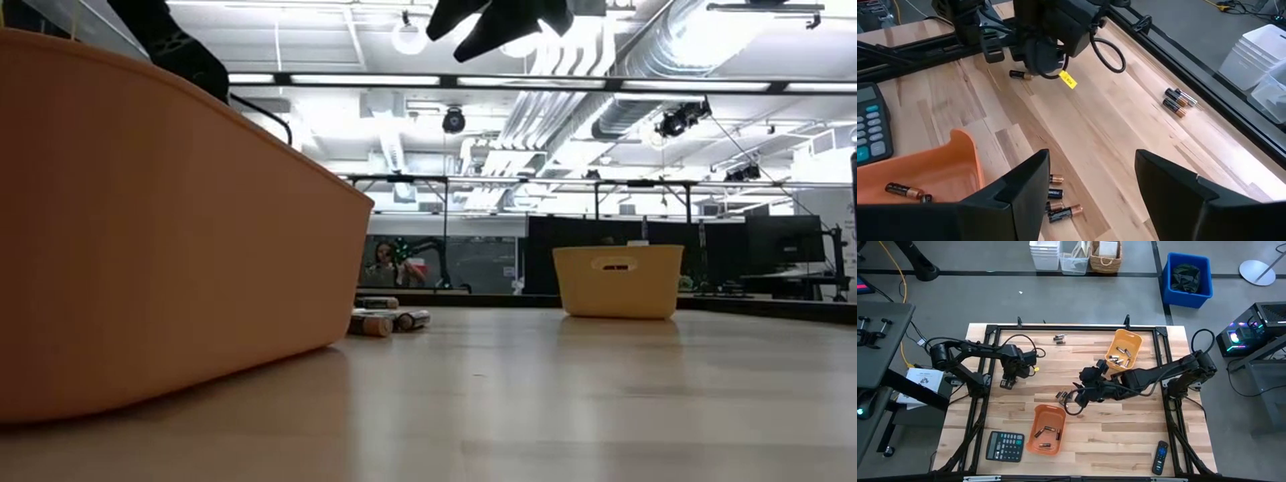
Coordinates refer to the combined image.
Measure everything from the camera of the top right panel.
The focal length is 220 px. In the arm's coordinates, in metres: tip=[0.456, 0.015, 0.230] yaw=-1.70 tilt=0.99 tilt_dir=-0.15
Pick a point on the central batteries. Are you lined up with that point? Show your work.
Central batteries: at (1058, 202)
Spot straight below the gripper: (1077, 233)
Offset right in the picture ~ -0.029 m
Offset up in the picture ~ 0.042 m
Picture right, in the arm's axes = (cos(yaw), sin(yaw)) = (cos(-1.70), sin(-1.70)) = (-0.129, -0.992)
Picture up, in the arm's axes = (-sin(yaw), cos(yaw)) = (0.992, -0.129)
Move = offset right * picture right + offset up * picture up = -0.029 * (-0.129, -0.992) + 0.042 * (0.992, -0.129) = (0.045, 0.023) m
Target = tip + move = (0.456, 0.015) + (0.045, 0.023) = (0.501, 0.038) m
Distance to move = sqrt(0.045**2 + 0.023**2) = 0.051 m
Lined up (within 0.02 m)? 0.051 >= 0.02, so no
